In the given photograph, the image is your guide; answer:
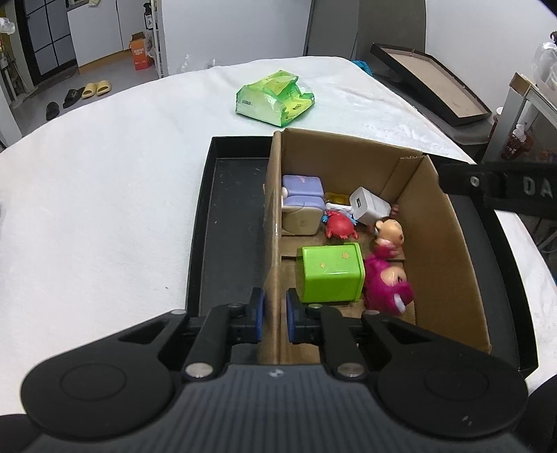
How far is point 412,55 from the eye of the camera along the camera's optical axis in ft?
2.210

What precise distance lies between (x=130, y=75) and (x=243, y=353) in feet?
6.807

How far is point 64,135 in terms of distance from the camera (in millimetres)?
359

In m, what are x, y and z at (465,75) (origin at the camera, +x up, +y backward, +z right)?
(0.599, -0.651, 0.734)

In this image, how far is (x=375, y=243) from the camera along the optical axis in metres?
0.232

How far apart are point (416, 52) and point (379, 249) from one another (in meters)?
0.923

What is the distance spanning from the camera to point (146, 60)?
146.2cm

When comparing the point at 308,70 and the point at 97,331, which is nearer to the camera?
the point at 97,331

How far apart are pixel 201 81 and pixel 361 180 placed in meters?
0.430

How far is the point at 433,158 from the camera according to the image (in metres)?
0.330

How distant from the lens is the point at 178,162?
1.069 ft

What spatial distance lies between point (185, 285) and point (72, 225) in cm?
18.2

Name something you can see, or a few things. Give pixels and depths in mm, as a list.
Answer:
- black tray (226, 216): 274 mm
- red crab (338, 227): 239 mm
- green cube (329, 272): 193 mm
- cardboard box (435, 251): 198 mm
- lilac toy (301, 188): 237 mm
- white charger (369, 206): 243 mm

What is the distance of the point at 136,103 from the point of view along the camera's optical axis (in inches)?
16.48

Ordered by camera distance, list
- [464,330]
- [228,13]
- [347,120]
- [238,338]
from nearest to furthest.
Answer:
1. [238,338]
2. [464,330]
3. [347,120]
4. [228,13]

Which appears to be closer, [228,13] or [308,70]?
[308,70]

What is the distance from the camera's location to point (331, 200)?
10.27 inches

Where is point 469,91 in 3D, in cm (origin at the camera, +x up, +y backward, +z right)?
(53.2, -66.4, 74.2)
